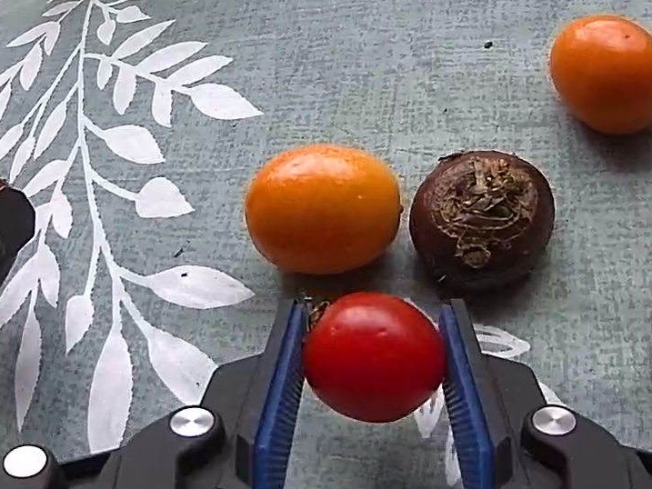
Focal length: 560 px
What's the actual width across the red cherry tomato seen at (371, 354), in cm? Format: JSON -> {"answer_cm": 3}
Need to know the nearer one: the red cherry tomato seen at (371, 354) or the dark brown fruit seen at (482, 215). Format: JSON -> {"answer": "red cherry tomato"}
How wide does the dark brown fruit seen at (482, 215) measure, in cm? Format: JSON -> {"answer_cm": 4}
